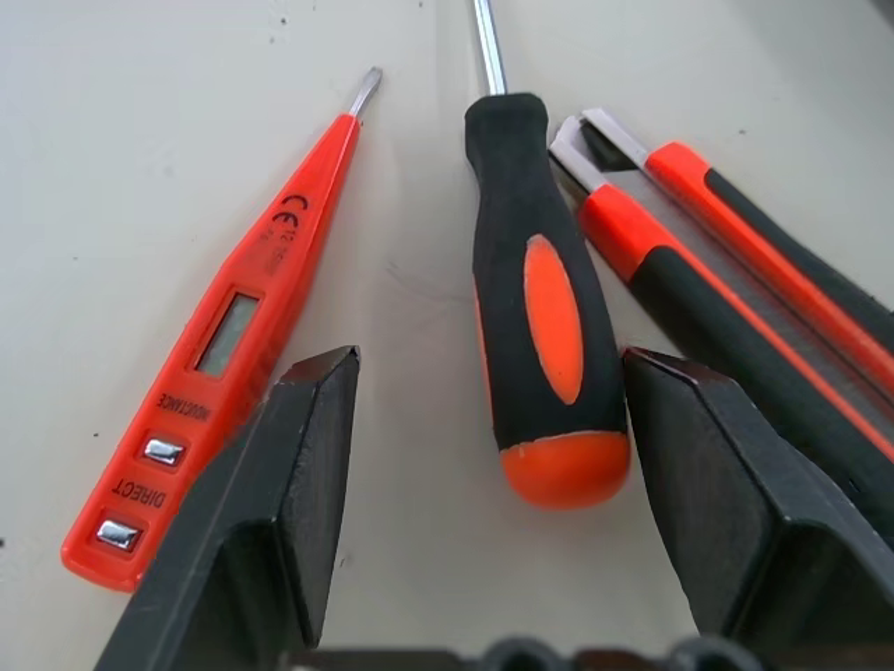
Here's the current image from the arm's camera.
is the slim red screwdriver at <231, 344> less than 8 mm across
No

Seen in the photo, is the slim red screwdriver at <231, 344> positioned left or right of the black-and-orange screwdriver at <544, 320>?
Left

